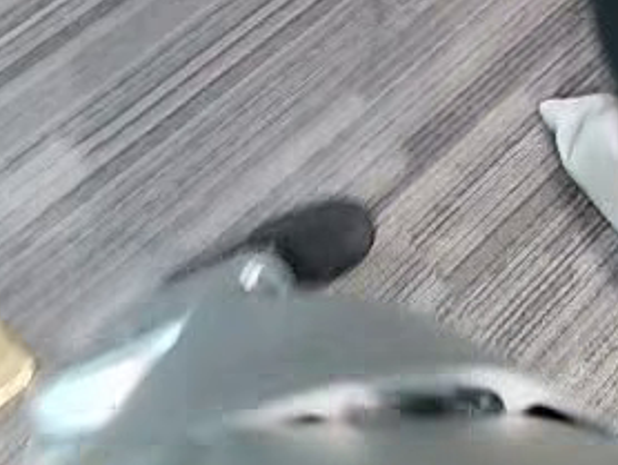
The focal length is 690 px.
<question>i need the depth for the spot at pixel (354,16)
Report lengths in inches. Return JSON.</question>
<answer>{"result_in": 25}</answer>
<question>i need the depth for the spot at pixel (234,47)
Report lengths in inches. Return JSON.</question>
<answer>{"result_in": 24}</answer>
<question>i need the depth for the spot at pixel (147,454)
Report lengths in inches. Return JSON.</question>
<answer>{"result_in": 5}</answer>
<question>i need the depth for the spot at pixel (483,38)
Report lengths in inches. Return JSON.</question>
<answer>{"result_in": 25}</answer>
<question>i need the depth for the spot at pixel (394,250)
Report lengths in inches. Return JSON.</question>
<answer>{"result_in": 24}</answer>
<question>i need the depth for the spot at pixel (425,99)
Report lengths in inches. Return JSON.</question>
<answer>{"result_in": 25}</answer>
